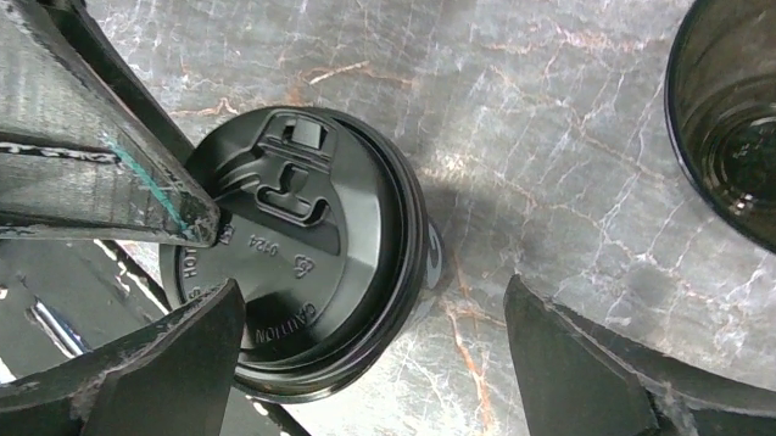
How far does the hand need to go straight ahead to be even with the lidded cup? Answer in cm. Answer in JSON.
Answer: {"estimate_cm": 1.3}
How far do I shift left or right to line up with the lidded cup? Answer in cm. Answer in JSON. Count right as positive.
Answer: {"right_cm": -2.5}
